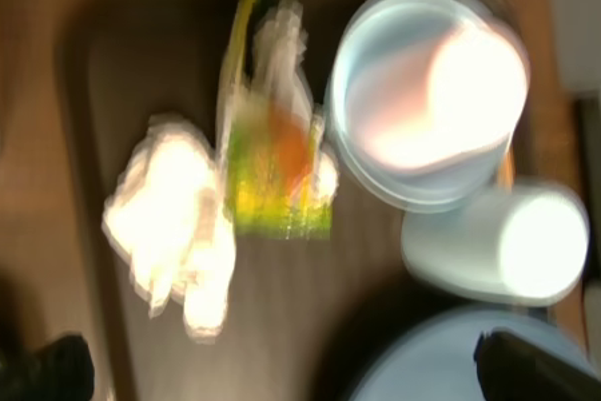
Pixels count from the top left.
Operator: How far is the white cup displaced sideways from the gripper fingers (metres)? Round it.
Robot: 0.11 m right
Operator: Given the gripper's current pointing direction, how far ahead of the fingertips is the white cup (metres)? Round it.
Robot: 0.11 m
